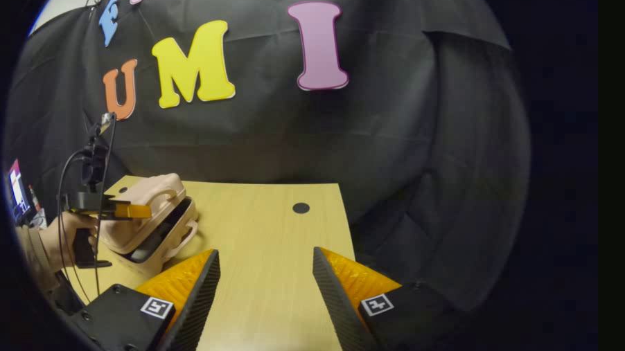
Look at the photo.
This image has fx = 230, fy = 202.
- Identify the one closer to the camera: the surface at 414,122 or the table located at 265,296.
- the table located at 265,296
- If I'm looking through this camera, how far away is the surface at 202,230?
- about 61.4 centimetres
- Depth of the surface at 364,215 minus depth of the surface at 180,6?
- about 45.2 centimetres
